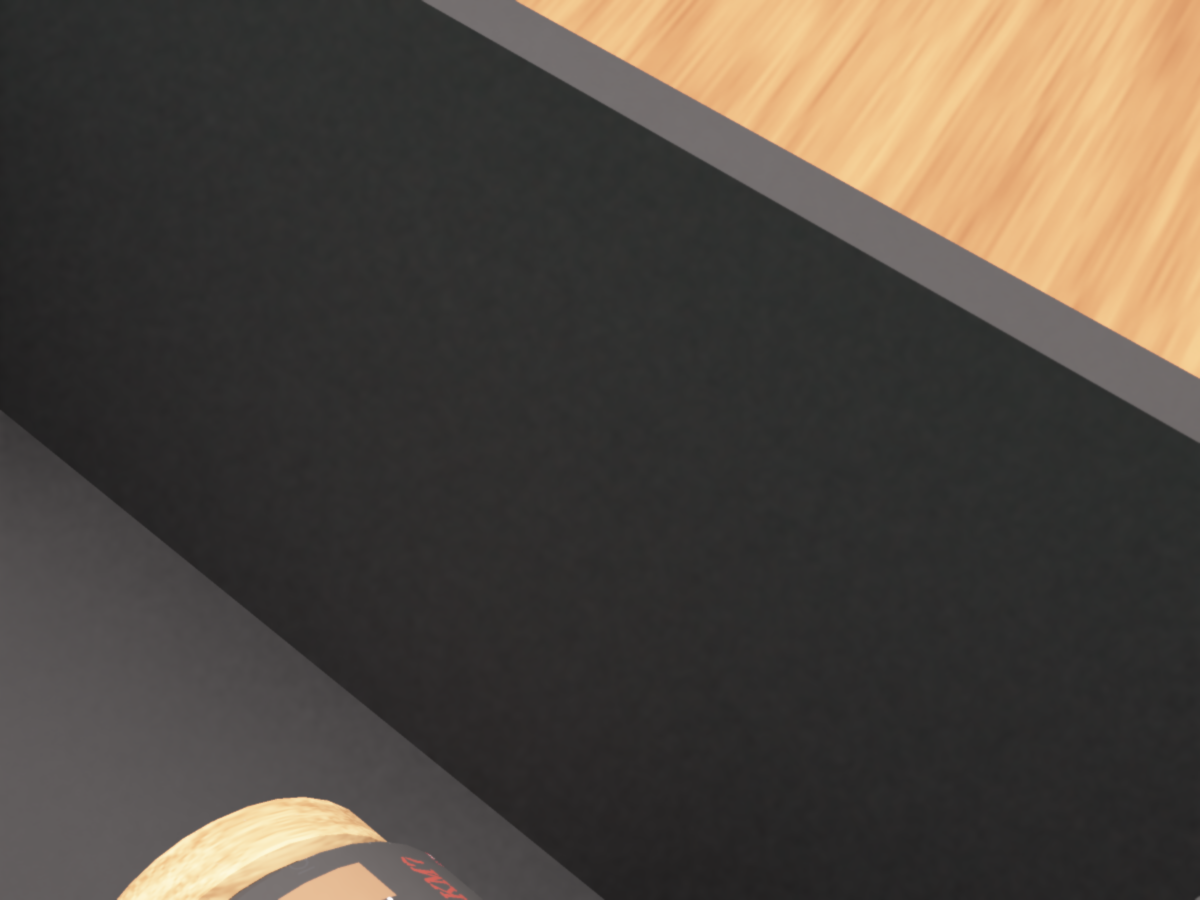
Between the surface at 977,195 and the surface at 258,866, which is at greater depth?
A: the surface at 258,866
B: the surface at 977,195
B
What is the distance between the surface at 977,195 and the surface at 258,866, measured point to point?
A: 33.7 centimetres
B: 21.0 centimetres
A
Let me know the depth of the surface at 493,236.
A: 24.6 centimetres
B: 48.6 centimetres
B
